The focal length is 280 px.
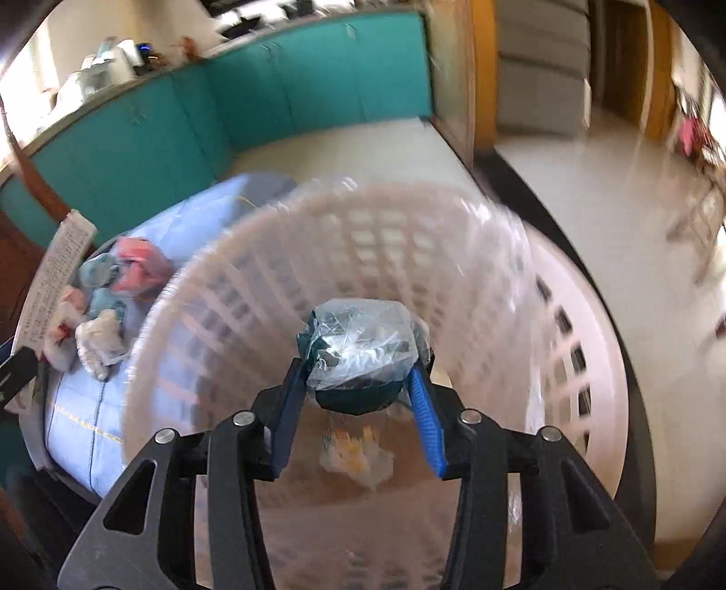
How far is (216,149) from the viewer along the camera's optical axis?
4.296 ft

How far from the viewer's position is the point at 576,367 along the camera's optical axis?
115 mm

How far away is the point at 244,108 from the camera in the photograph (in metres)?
1.317

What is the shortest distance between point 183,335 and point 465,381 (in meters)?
0.233

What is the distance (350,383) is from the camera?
0.109 metres

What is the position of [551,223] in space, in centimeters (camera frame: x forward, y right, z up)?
(81.2, 69.7, 25.5)

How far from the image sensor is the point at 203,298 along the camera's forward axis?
6.93 inches

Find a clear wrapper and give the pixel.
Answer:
(354,449)

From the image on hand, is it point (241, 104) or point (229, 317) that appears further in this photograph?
point (241, 104)

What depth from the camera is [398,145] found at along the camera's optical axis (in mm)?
1332

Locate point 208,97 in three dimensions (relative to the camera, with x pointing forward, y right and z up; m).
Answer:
(1.143, -0.878, 1.144)

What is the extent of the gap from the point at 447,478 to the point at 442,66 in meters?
1.598

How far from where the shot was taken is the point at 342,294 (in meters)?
0.248

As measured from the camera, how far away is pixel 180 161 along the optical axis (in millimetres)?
1010

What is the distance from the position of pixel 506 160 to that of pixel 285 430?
147.1cm

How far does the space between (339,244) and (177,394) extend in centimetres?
16.4

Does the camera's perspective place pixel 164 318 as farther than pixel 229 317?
No

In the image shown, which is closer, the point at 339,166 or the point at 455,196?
the point at 455,196
